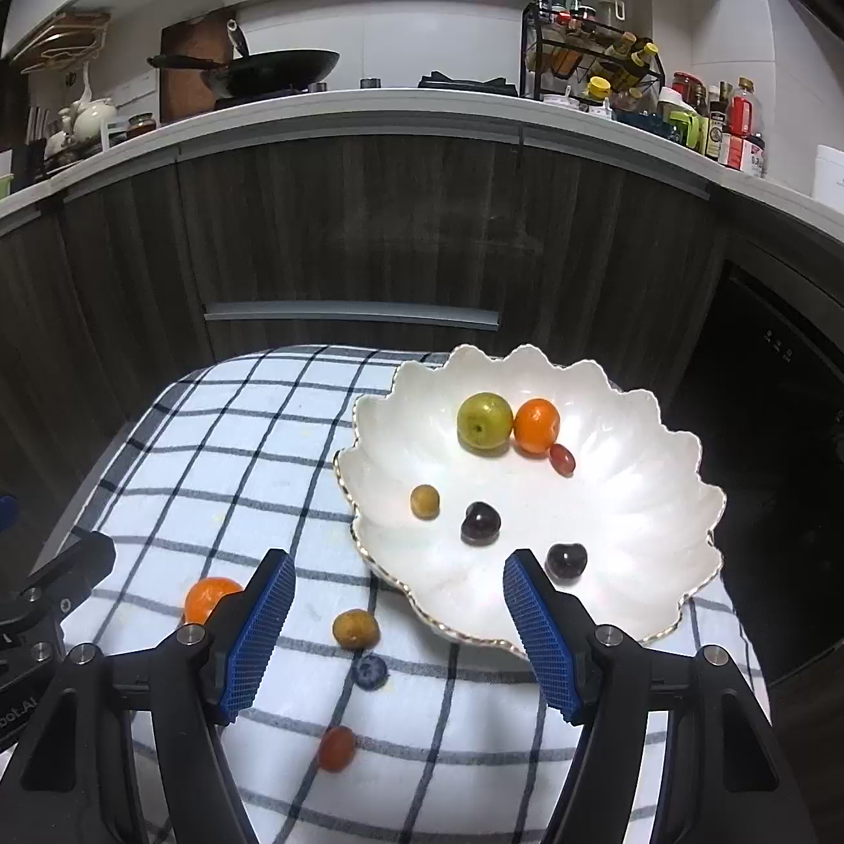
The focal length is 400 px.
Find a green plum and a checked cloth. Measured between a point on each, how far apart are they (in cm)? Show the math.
Green plum: pixel (485, 414), depth ≈ 31.6 cm
Checked cloth: pixel (222, 476), depth ≈ 32.1 cm
Offset across the image ≈ 22.7 cm
Depth offset = 32.1 − 31.6 = 0.5 cm
Straight-line distance = √(offset across the image² + depth offset²) = √(22.7² + 0.5²) = 22.7 cm
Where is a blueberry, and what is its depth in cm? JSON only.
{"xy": [369, 669], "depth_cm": 20.3}
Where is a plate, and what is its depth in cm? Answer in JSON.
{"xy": [637, 502], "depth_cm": 28.6}
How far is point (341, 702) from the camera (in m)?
0.198
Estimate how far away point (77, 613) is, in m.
0.212
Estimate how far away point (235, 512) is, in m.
0.296
